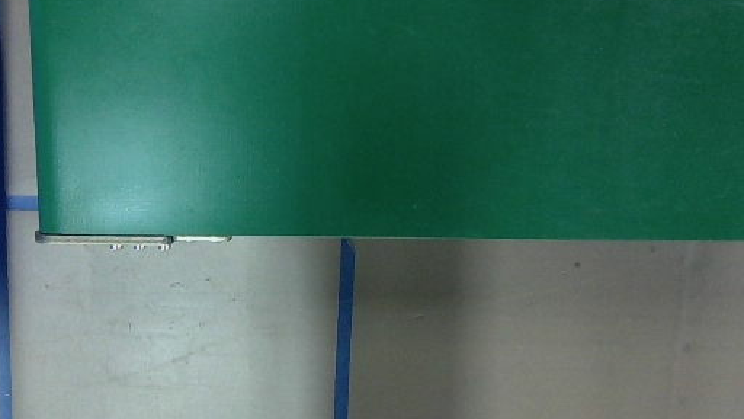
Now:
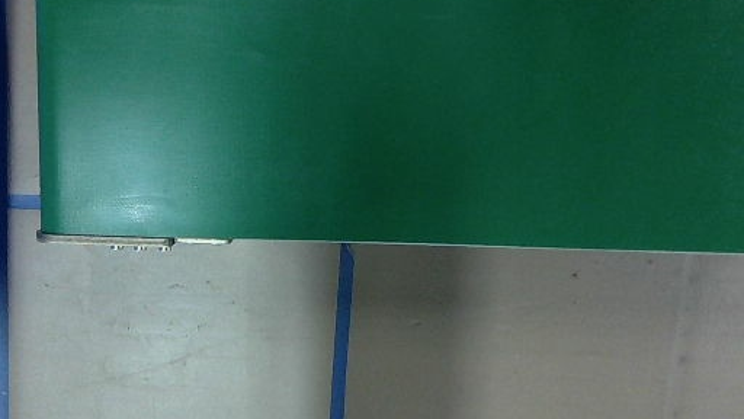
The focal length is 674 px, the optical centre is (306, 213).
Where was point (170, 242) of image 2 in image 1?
[169, 240]
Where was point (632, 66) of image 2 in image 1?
[631, 53]
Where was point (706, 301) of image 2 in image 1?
[710, 289]
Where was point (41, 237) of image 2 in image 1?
[40, 238]
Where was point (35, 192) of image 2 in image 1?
[33, 193]
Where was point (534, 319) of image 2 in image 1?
[536, 310]
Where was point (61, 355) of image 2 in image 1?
[63, 356]
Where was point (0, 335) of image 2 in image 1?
[2, 337]
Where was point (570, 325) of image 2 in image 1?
[573, 315]
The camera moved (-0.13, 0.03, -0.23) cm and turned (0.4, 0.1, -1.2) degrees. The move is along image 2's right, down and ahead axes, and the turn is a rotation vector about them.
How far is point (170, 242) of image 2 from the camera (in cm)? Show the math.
Match in image 1: (169, 240)
Lens distortion: small
Without the rotation = (169, 240) rotated by (-0.4, -0.1, 1.2) degrees = (167, 242)
Shift in x = 167 − 170 = -3 px, too small to triangulate
Depth by eye ≈ 39.6 cm
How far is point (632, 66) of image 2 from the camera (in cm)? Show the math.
Match in image 1: (631, 53)
Lens distortion: small
Without the rotation = (631, 53) rotated by (-0.4, -0.1, 1.2) degrees = (632, 65)
Shift in y = 65 − 66 = -1 px, too small to triangulate
Depth by eye ≈ 38.6 cm
